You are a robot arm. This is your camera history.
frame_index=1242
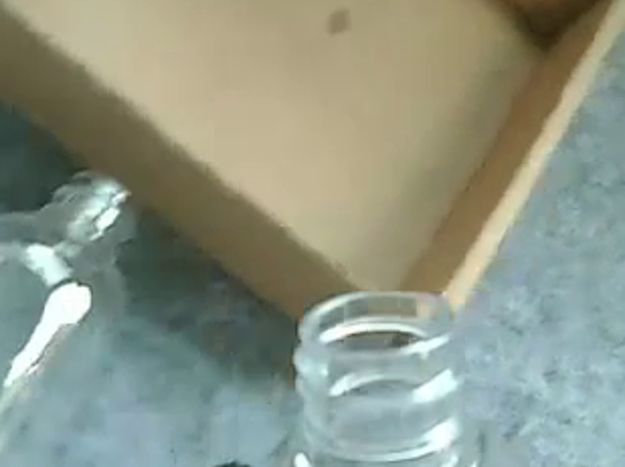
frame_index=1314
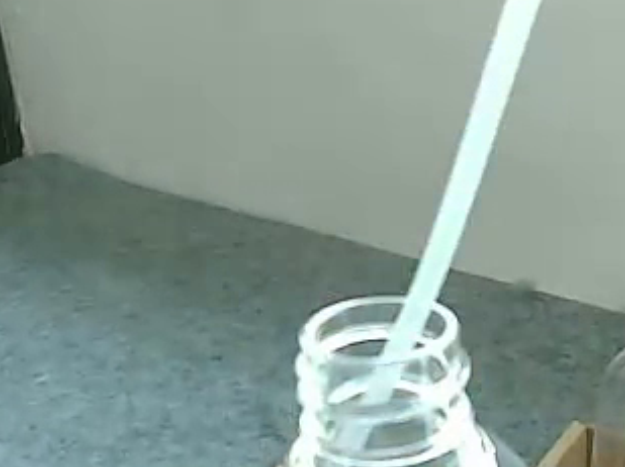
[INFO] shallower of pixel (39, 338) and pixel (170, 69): pixel (39, 338)
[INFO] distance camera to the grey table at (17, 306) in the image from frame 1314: 54.3cm
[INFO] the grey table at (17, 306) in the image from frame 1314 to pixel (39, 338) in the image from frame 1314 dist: 4.4cm
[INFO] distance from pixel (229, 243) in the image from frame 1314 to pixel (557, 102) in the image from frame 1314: 23.7cm
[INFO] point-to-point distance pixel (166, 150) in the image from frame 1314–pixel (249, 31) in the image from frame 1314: 13.0cm
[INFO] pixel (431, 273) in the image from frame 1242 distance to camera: 24.4cm
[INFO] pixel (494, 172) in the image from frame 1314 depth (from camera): 52.1cm
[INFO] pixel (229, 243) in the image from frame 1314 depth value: 61.0cm
